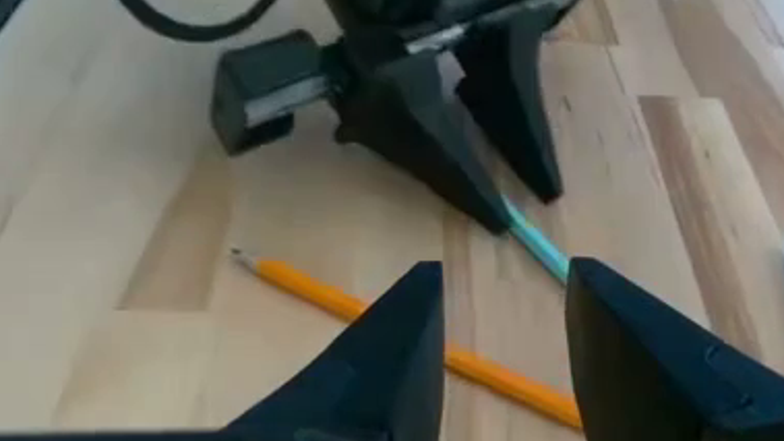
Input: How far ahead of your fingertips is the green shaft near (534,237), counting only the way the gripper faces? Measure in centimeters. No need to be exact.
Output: 15 centimeters
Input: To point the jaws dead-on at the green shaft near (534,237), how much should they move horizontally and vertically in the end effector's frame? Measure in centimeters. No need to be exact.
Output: 3 centimeters to the right, then 6 centimeters down
